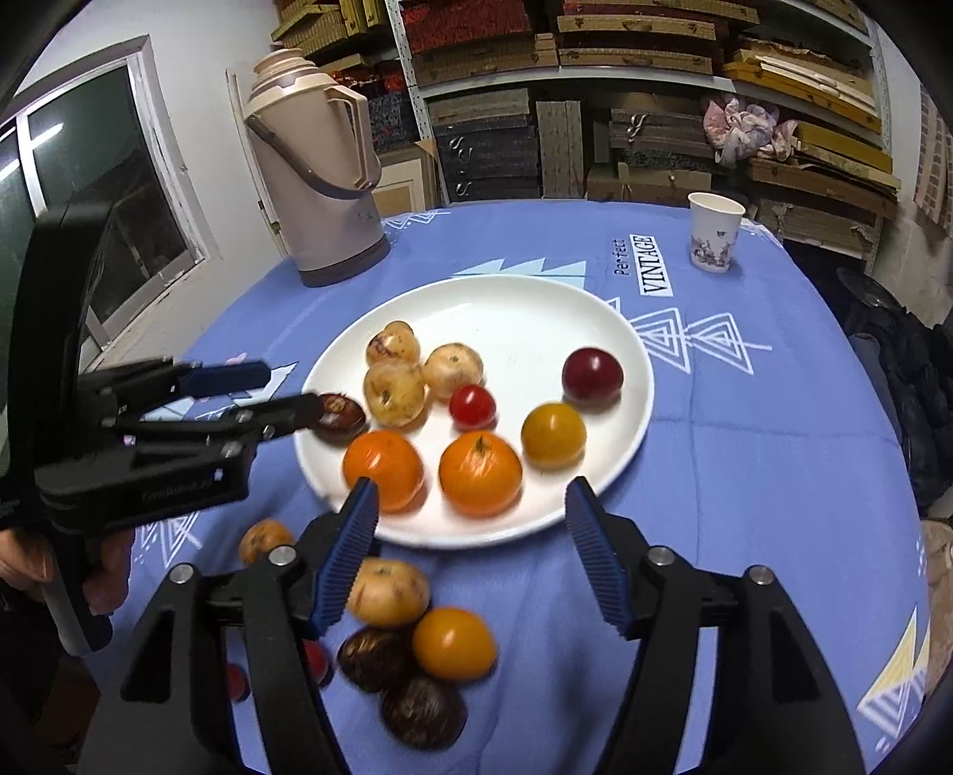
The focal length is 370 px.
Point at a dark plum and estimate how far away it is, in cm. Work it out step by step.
Pixel: (591, 377)
Edges: (585, 409), (599, 348)
Size in pixels = √((599 − 585)² + (409 − 348)²) = 63 px
Real size ≈ 4.1 cm
Distance from the camera = focal length × real size ÷ size in pixels = 370 × 4.1 ÷ 63 = 24.1 cm
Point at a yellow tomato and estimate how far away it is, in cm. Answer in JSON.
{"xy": [553, 434], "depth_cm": 19.5}
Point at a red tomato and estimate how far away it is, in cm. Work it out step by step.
Pixel: (472, 407)
Edges: (449, 409), (495, 405)
Size in pixels = √((495 − 449)² + (409 − 405)²) = 46 px
Real size ≈ 3.0 cm
Distance from the camera = focal length × real size ÷ size in pixels = 370 × 3.0 ÷ 46 = 24.1 cm
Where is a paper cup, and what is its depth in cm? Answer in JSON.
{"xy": [715, 231], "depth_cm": 31.6}
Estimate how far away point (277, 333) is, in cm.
43.2
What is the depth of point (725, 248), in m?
0.326
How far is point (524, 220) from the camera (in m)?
0.531
